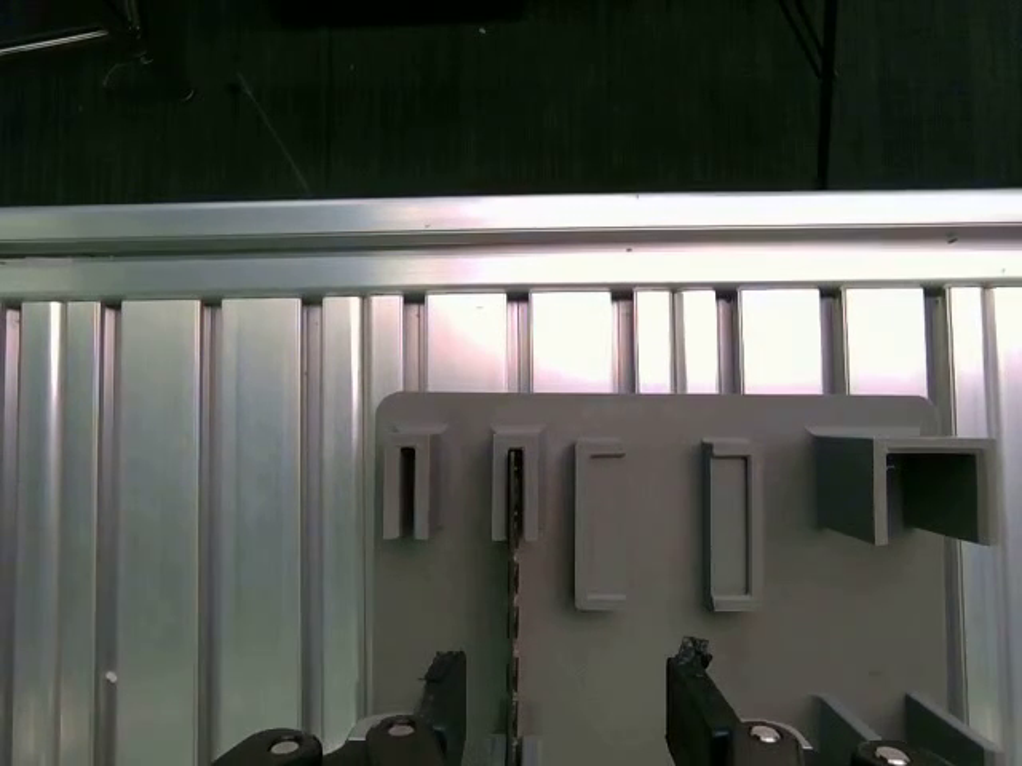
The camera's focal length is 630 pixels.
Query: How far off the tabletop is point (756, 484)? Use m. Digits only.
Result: 0.017
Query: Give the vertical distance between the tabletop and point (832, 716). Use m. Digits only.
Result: 0.019
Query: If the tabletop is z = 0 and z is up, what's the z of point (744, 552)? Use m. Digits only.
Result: 0.016
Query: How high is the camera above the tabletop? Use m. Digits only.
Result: 0.238
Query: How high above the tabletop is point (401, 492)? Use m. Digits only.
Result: 0.027
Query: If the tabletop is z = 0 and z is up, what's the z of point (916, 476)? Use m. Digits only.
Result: 0.016
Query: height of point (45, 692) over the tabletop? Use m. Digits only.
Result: 0.000
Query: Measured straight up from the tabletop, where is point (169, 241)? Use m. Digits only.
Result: 0.000
